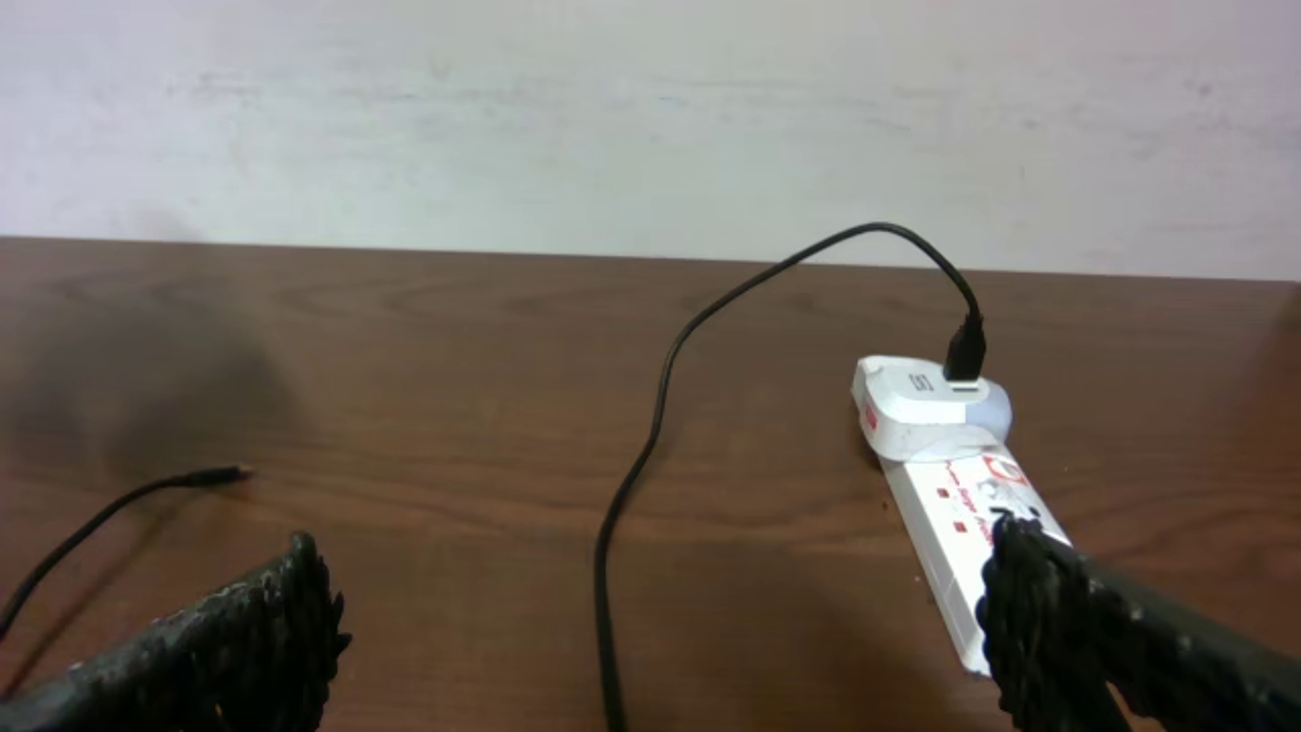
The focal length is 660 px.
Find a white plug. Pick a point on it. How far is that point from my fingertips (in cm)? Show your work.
Where the fingertips would meet: at (643, 605), depth: about 9.5 cm
White plug: at (938, 423), depth: about 32.6 cm
Forward = object depth - fingertip depth = 32.6 - 9.5 = 23.1 cm
Right of the fingertips: about 14.6 cm
Down from the fingertips: about -0.4 cm
Total distance = sqrt(forward^2 + right^2 + down^2) = sqrt(23.1^2 + 14.6^2 + (-0.4)^2) = 27.3 cm
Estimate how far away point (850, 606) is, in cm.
29.2
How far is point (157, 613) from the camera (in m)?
0.283
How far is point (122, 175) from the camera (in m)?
0.608
